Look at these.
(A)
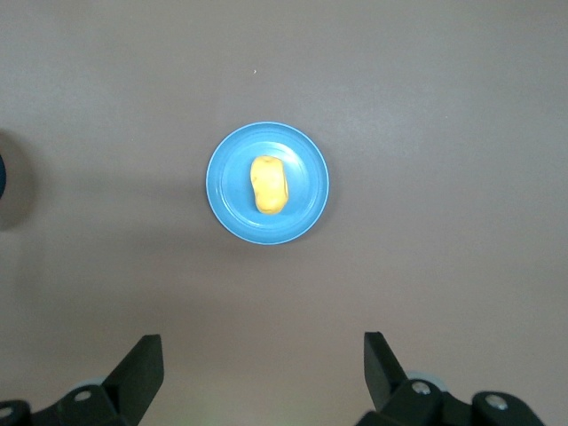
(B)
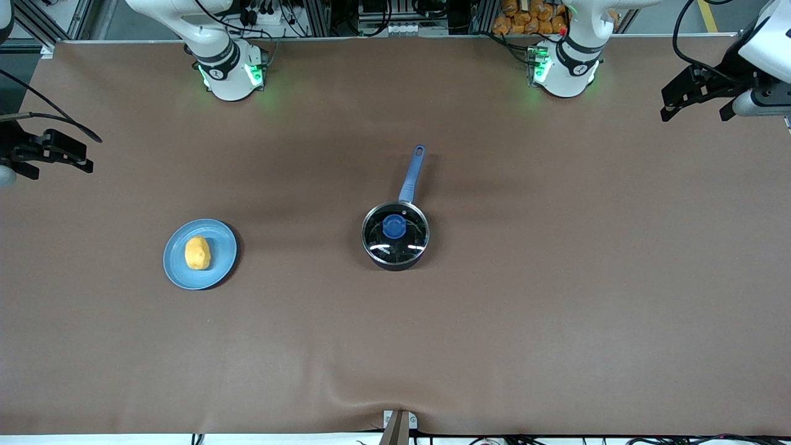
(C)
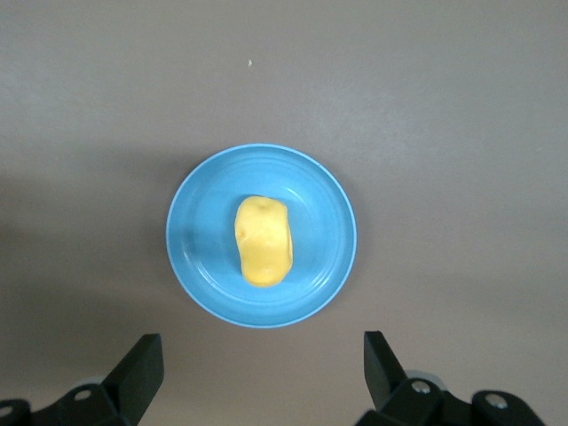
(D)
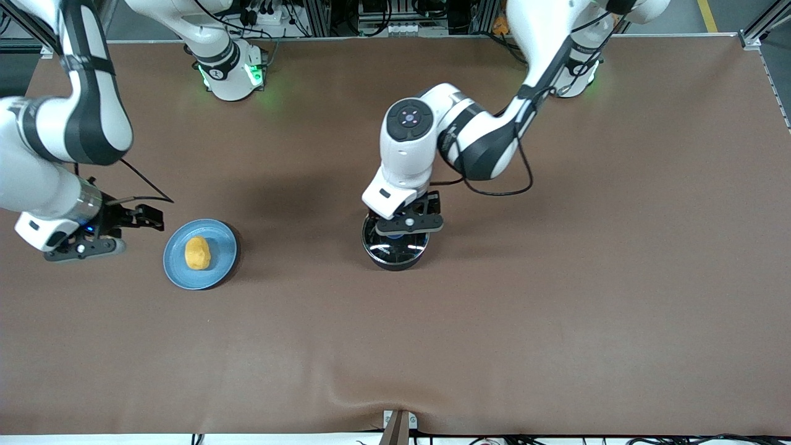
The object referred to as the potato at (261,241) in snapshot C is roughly 8.6 centimetres long.
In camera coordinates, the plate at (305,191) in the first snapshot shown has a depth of 55.8 centimetres.
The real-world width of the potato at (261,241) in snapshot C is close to 5.2 centimetres.
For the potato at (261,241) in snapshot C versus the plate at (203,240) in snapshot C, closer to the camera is the potato.
